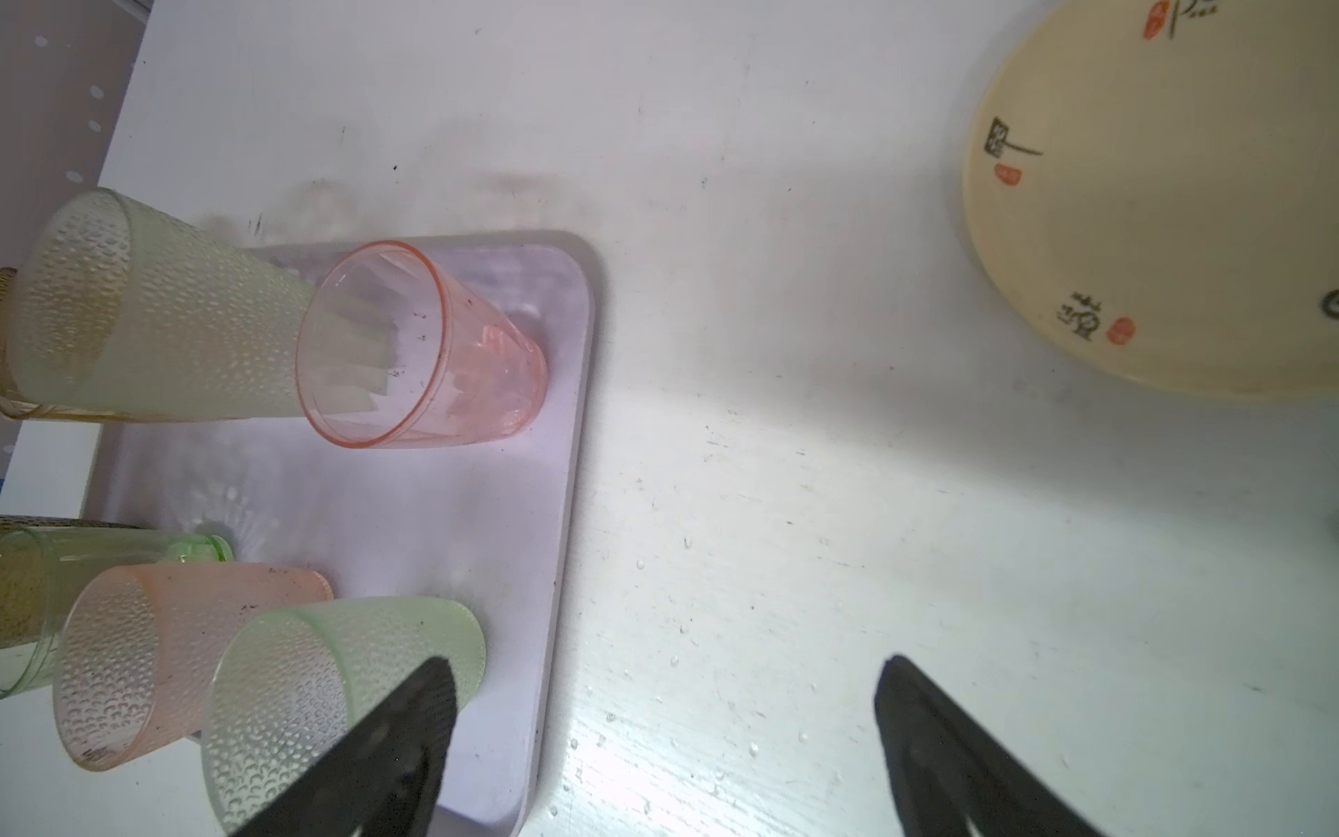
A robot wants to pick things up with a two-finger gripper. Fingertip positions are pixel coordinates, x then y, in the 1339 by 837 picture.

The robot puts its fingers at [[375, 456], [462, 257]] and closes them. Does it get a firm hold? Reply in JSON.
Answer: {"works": true}

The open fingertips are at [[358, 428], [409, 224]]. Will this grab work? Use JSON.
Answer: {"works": false, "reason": "slips"}

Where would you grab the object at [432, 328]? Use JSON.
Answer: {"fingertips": [[395, 469], [462, 256]]}

